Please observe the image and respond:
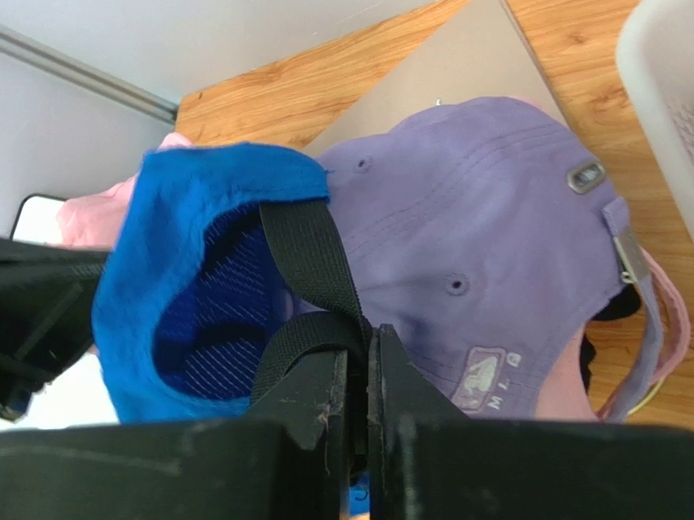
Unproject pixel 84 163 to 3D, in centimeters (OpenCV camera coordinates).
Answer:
(-44.6, -16.5, 89.9)

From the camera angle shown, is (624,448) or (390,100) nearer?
(624,448)

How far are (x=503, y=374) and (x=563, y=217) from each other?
0.07 m

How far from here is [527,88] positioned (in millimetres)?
447

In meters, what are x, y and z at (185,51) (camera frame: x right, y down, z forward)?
(-0.233, -0.303, 0.762)

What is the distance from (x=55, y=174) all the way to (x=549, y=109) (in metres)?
0.79

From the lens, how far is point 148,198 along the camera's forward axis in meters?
0.16

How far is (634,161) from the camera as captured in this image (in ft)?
1.25

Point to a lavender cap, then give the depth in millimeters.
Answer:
(474, 223), 188 millimeters

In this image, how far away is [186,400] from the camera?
0.16 metres

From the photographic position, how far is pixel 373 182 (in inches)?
8.09

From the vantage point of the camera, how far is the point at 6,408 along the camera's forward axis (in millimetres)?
255

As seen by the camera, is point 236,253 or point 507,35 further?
point 507,35

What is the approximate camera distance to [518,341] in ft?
0.61

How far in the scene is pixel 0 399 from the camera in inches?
10.02

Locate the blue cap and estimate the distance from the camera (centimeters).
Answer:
[161, 247], 16.2 centimeters

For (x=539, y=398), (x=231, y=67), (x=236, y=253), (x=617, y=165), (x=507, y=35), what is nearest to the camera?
(x=236, y=253)

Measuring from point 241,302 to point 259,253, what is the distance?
0.055ft

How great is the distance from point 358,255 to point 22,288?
159 millimetres
